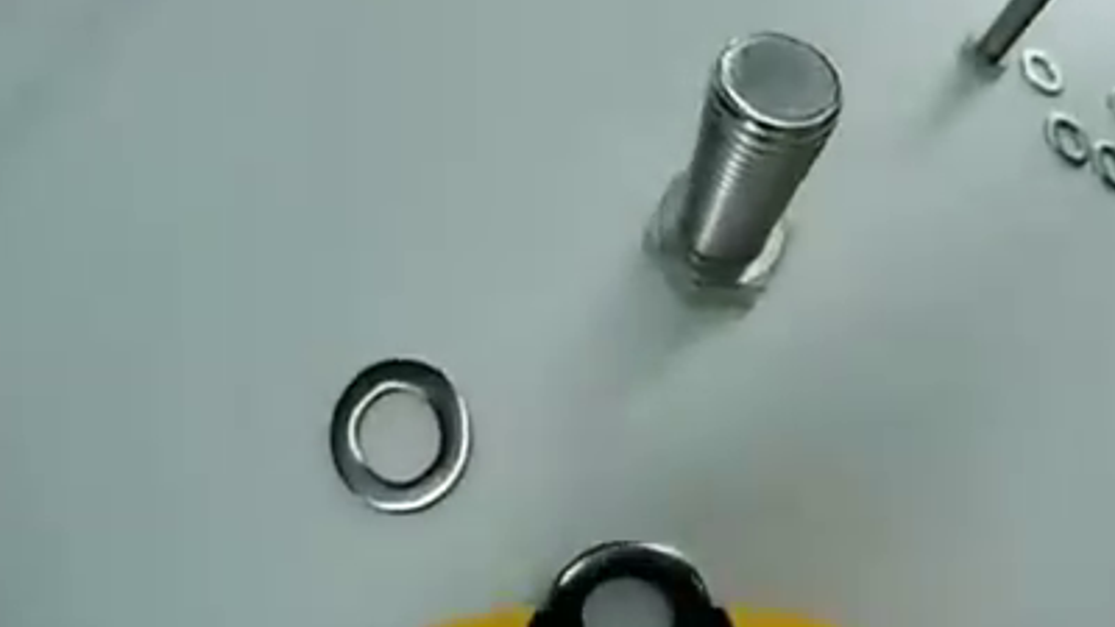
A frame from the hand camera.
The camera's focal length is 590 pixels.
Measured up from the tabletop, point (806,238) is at 0.0 cm.
